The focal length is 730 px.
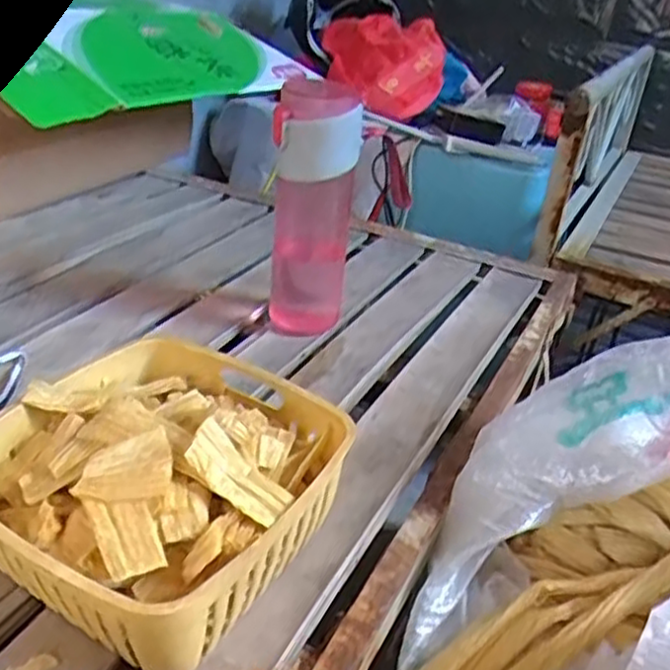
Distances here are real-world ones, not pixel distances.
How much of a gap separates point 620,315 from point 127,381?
0.73 metres

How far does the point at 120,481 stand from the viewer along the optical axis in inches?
14.83

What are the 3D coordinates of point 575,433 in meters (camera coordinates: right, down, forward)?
(0.162, 0.066, 0.496)

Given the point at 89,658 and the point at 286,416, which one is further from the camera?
the point at 286,416

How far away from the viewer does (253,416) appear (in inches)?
16.45

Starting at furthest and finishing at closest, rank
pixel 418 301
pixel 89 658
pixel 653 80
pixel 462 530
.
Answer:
pixel 653 80
pixel 418 301
pixel 462 530
pixel 89 658

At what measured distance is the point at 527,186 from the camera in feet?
4.11

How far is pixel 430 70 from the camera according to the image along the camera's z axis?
1.37 metres

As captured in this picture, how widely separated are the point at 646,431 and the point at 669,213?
90.3cm

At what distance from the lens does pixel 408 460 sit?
0.54 metres

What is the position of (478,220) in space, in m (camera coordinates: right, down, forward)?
(0.265, -0.210, 1.354)

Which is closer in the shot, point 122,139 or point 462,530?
point 462,530

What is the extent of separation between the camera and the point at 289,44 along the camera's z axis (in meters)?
1.53

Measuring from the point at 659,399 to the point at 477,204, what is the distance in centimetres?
87.9

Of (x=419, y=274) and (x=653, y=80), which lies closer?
(x=419, y=274)

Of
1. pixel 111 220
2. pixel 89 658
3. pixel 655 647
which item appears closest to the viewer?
pixel 655 647

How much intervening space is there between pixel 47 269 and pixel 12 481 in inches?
15.37

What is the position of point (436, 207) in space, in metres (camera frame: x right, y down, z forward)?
(0.188, -0.238, 1.367)

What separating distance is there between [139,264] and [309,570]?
0.46 metres

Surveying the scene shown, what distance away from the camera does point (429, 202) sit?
53.88 inches

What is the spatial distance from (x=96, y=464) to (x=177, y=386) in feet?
0.34

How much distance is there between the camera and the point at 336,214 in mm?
659

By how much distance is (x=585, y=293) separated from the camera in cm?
102.2
